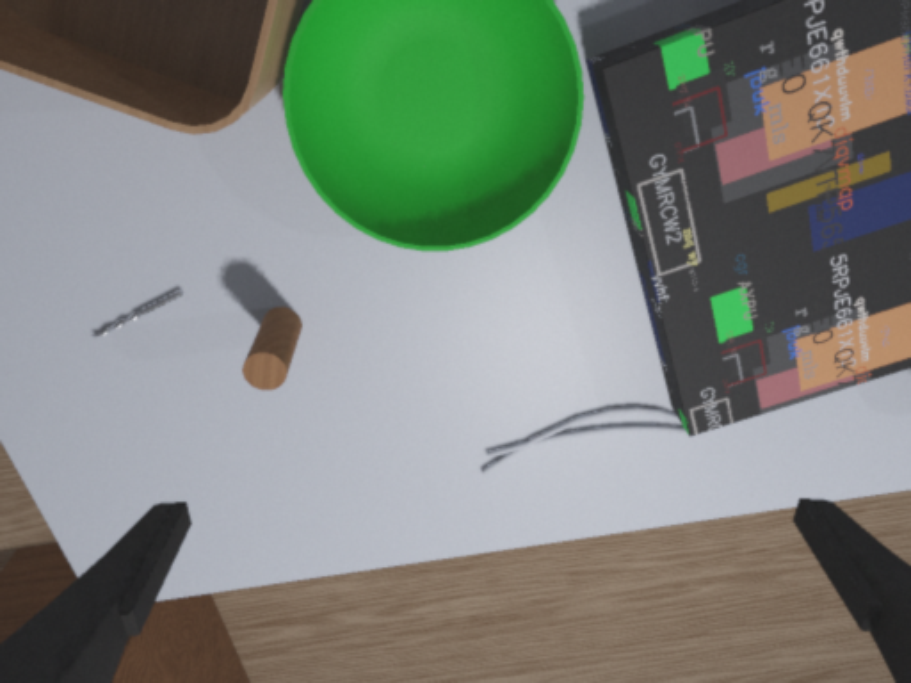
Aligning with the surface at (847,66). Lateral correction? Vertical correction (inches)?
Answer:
right 7.8 inches, up 0.9 inches
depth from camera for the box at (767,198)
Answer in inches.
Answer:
15.3 inches
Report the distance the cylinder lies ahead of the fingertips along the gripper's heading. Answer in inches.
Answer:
10.9 inches
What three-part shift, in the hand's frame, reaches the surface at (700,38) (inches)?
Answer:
right 4.7 inches, up 1.5 inches, forward 11.9 inches
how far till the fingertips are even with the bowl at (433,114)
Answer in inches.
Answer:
13.1 inches
